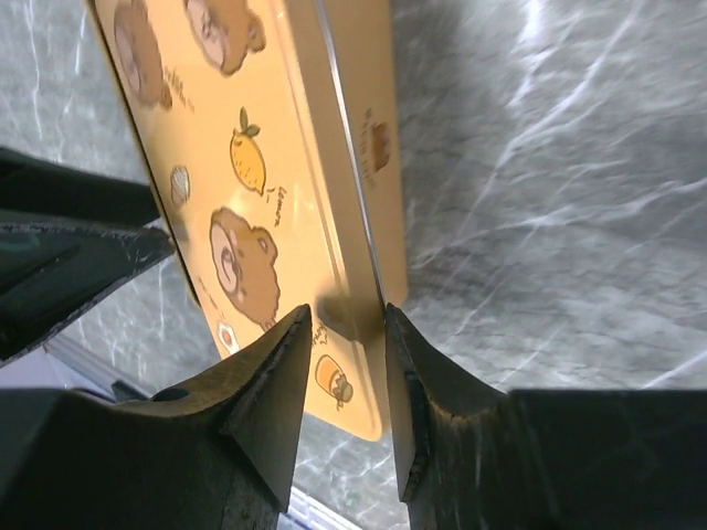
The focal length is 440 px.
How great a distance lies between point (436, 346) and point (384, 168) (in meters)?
0.11

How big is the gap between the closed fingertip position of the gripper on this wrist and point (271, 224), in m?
0.04

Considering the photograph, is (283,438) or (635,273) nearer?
(283,438)

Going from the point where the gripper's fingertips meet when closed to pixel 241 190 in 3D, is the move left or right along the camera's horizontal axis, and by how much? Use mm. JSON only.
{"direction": "left", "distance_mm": 37}

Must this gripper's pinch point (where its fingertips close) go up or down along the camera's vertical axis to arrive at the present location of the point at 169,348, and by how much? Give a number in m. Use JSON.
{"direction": "down", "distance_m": 0.066}

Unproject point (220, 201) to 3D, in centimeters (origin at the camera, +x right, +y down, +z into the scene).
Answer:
(-5.5, -2.4, 16.8)

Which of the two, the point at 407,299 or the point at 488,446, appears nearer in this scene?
the point at 488,446

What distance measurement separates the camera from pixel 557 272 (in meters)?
0.18

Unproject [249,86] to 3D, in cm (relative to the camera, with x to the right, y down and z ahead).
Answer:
(-3.4, -5.3, 13.0)

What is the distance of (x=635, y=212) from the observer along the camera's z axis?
0.510 ft

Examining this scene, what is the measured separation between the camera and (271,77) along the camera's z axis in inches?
4.84

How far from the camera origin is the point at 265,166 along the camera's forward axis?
0.14 metres

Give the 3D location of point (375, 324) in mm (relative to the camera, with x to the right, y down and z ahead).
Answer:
(5, 21, 150)

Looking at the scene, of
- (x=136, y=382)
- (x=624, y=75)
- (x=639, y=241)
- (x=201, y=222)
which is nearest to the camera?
(x=624, y=75)

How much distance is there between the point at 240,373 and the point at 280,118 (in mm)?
76

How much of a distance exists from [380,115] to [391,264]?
0.225 feet

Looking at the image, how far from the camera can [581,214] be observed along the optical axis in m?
0.17

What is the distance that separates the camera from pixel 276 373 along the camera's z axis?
0.322 ft

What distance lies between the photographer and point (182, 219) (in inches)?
7.66

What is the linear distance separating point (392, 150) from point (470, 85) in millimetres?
40

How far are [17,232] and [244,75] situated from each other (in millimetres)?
112

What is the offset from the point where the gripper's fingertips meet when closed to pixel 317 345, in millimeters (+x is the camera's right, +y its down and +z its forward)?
(-11, 12, 13)

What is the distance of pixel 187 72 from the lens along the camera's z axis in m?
0.15

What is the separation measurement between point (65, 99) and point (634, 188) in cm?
35.8

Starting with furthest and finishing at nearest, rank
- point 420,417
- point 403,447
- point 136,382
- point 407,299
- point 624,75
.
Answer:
point 136,382, point 407,299, point 624,75, point 403,447, point 420,417

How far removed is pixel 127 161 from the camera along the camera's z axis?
1.006 ft

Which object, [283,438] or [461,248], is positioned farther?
[461,248]
